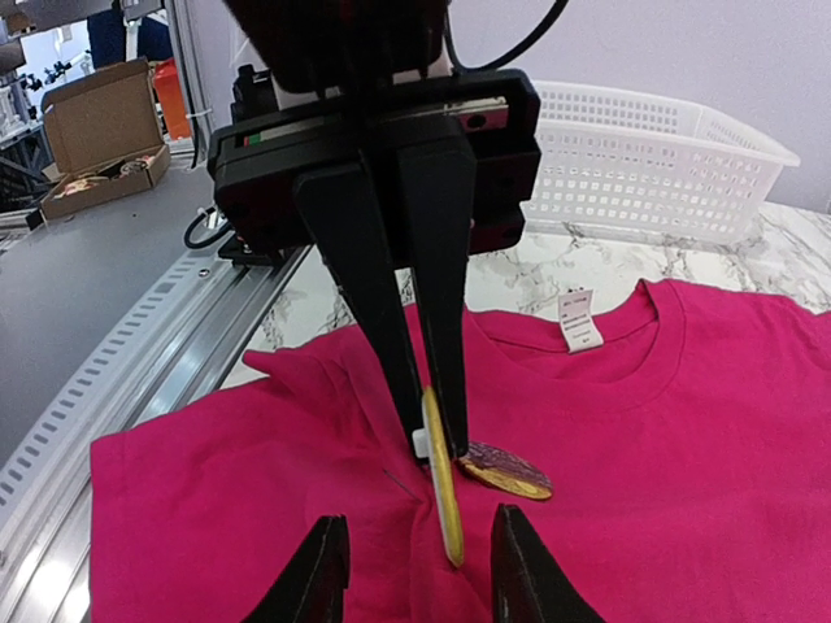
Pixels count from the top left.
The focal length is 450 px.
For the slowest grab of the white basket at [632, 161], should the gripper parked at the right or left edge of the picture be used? left
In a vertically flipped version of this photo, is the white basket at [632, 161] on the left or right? right
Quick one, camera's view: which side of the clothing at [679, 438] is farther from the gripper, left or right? right
